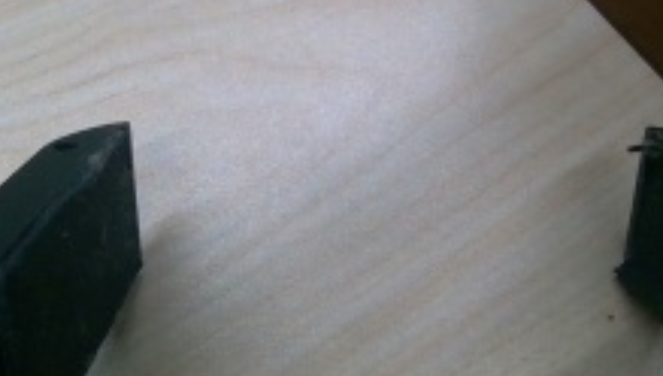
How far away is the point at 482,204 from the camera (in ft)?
0.351

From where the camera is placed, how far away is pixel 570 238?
0.105 metres

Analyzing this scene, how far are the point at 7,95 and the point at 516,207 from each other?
0.295 feet

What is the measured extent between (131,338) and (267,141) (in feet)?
0.124

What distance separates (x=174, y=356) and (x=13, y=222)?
39 millimetres

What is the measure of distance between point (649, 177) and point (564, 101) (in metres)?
0.033

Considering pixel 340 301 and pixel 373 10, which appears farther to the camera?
pixel 373 10

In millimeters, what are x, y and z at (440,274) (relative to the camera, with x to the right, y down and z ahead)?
(17, 13, 102)

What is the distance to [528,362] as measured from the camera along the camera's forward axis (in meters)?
0.097

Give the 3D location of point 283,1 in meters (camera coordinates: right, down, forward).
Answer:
(-0.009, -0.036, 0.124)

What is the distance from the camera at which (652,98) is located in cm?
11.5

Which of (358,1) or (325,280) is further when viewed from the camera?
(358,1)

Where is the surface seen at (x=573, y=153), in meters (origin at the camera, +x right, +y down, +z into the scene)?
(0.041, -0.006, 0.111)

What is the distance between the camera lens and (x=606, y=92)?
116 millimetres

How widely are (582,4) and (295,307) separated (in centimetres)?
7.9

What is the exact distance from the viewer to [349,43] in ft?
0.393

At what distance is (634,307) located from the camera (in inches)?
3.95

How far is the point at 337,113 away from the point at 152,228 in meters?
0.036

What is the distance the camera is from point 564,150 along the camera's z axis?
4.37 inches

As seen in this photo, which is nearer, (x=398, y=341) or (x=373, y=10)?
(x=398, y=341)

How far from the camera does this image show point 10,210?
0.222 ft
